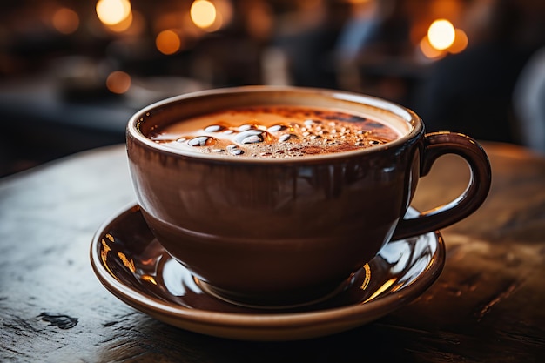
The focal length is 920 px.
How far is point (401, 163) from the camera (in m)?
0.328
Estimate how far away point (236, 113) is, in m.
0.388
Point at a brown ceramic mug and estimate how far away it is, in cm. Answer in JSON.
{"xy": [286, 196], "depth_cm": 31.2}
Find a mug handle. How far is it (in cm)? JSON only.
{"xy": [465, 198], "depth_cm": 35.1}
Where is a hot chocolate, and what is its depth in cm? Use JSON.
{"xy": [275, 131], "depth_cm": 35.6}
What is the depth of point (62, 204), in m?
0.459
